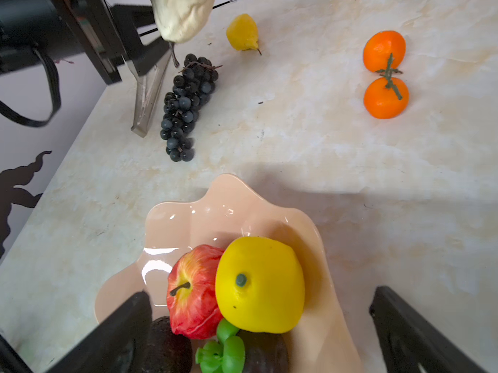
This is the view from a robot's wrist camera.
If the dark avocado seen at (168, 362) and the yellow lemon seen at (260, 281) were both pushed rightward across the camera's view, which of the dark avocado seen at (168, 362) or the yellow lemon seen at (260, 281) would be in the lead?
the yellow lemon
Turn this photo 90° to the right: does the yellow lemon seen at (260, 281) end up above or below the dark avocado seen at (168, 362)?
below
